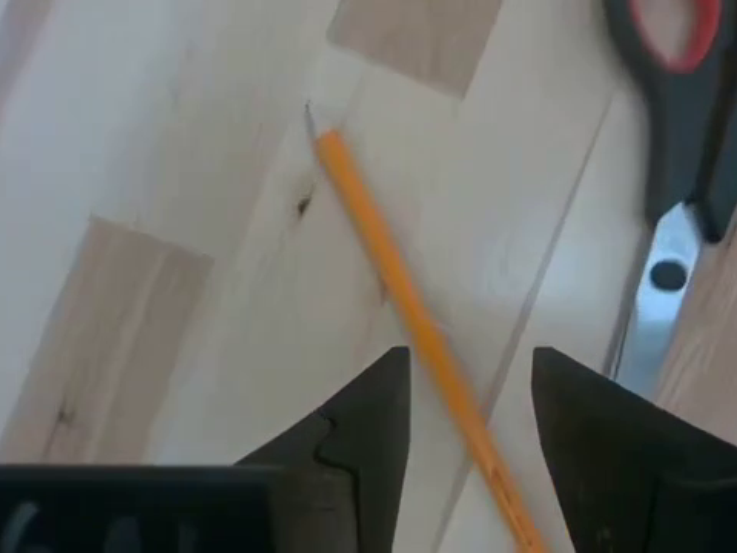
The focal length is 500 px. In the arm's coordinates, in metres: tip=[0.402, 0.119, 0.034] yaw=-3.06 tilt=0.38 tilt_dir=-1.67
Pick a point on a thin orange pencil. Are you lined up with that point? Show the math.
Thin orange pencil: at (416, 332)
Going straight down, the gripper lands at: (448, 342)
Gap right in the image ~ -0.010 m
Gap up in the image ~ 0.004 m
Image right, in the arm's axes = (cos(yaw), sin(yaw)) = (cos(-3.06), sin(-3.06)) = (-0.997, -0.082)
Image up, in the arm's axes = (-sin(yaw), cos(yaw)) = (0.082, -0.997)
Move = gap right * image right + gap up * image up = -0.010 * (-0.997, -0.082) + 0.004 * (0.082, -0.997) = (0.010, -0.003) m
Target = tip + move = (0.402, 0.119) + (0.010, -0.003) = (0.412, 0.116) m
Distance to move = sqrt(0.010**2 + (-0.003)**2) = 0.010 m
Lined up (within 0.02 m)? 0.010 < 0.02, so yes
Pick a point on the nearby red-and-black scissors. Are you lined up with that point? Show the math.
Nearby red-and-black scissors: at (708, 114)
Going straight down, the gripper lands at: (448, 342)
Gap right in the image ~ 0.079 m
Gap up in the image ~ 0.071 m
Image right, in the arm's axes = (cos(yaw), sin(yaw)) = (cos(-3.06), sin(-3.06)) = (-0.997, -0.082)
Image up, in the arm's axes = (-sin(yaw), cos(yaw)) = (0.082, -0.997)
Move = gap right * image right + gap up * image up = 0.079 * (-0.997, -0.082) + 0.071 * (0.082, -0.997) = (-0.073, -0.077) m
Target = tip + move = (0.402, 0.119) + (-0.073, -0.077) = (0.329, 0.042) m
Distance to move = sqrt((-0.073)**2 + (-0.077)**2) = 0.106 m
Lined up (within 0.02 m)? 0.106 >= 0.02, so no
